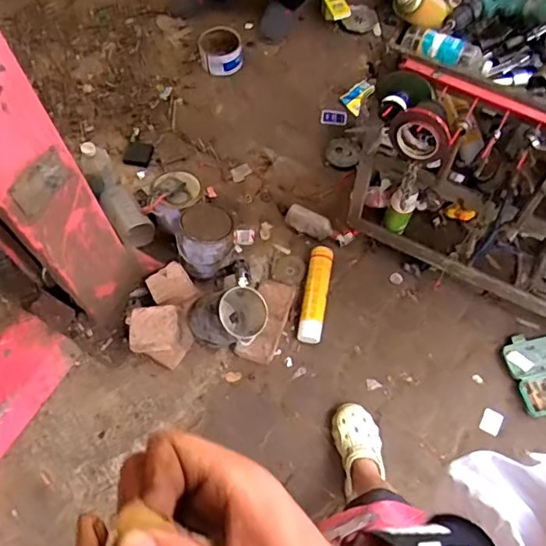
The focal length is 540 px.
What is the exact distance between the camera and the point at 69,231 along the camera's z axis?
1.201m

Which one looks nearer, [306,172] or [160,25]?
[306,172]

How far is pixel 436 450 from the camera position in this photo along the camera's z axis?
142.1 centimetres

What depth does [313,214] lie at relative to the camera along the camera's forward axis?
1.632 meters

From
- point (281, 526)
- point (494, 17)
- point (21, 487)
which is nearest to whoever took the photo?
point (281, 526)

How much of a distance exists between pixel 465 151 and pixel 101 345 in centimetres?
106.7

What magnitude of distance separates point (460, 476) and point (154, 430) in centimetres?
123.2

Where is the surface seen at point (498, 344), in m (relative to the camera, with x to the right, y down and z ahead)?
(0.629, 0.200, 1.521)

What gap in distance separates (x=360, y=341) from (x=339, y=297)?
0.458 ft

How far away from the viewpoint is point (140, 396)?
1.480 meters

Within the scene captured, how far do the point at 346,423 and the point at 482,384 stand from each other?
0.402 m

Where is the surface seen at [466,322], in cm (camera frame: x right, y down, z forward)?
(56.4, 14.5, 159.0)

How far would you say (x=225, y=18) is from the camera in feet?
6.652

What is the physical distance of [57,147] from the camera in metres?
1.026

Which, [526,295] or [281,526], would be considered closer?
[281,526]

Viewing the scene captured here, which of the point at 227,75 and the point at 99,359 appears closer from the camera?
the point at 99,359

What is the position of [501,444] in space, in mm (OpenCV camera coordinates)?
(590, 441, 1402)

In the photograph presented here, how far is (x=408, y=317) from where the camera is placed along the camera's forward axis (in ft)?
5.189

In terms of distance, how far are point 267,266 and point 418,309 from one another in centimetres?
46.1

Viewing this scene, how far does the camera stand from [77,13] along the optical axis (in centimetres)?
207.4

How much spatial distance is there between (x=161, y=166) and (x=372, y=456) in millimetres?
1106

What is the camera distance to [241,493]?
0.755ft

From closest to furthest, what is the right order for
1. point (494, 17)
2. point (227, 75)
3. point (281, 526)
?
1. point (281, 526)
2. point (494, 17)
3. point (227, 75)
